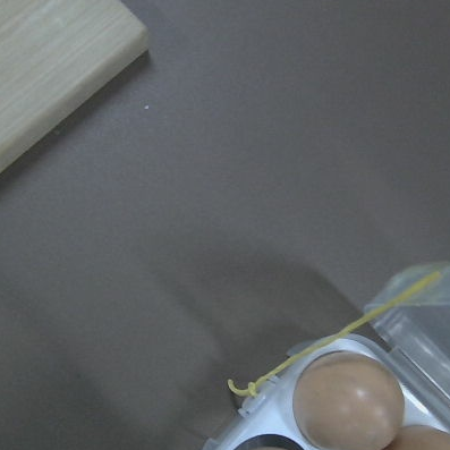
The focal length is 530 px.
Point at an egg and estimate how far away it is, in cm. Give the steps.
Pixel: (347, 396)
Opposite edges: (296, 386), (402, 422)
Size in pixels = √((402 − 296)² + (422 − 386)²) = 112 px
True size ≈ 4.3 cm
Distance = focal length × true size ÷ size in pixels = 530 × 4.3 ÷ 112 = 20.3 cm
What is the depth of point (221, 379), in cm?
25.0
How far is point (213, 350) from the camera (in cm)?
25.1
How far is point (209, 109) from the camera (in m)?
0.27
